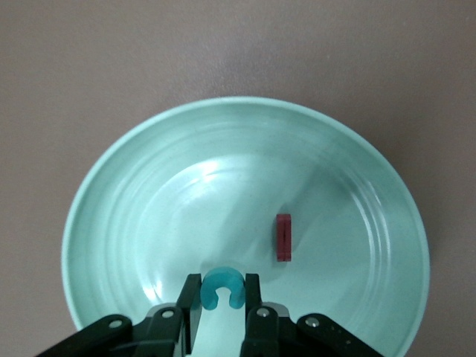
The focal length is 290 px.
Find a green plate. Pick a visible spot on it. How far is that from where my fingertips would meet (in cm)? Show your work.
Where the fingertips would meet: pixel (222, 290), depth: about 16.4 cm
Green plate: pixel (134, 194), depth: about 16.6 cm
Forward = object depth - fingertip depth = 16.6 - 16.4 = 0.2 cm
Right of the fingertips: about -5.1 cm
Down from the fingertips: about -5.5 cm
Straight-line distance = sqrt(forward^2 + right^2 + down^2) = sqrt(0.2^2 + (-5.1)^2 + (-5.5)^2) = 7.5 cm
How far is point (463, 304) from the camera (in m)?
0.17
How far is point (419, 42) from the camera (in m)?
0.15
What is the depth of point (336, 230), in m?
0.16
